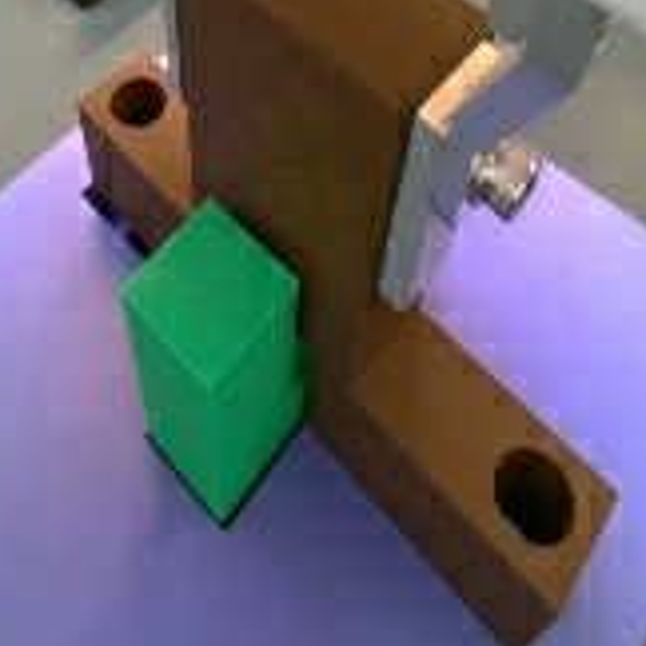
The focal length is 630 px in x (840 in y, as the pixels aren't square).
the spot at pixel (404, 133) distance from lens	118 millimetres.
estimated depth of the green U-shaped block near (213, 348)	138 millimetres.
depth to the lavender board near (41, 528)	170 millimetres.
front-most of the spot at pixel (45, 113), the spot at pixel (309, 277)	The spot at pixel (309, 277).
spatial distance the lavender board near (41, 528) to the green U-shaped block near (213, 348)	74 millimetres.
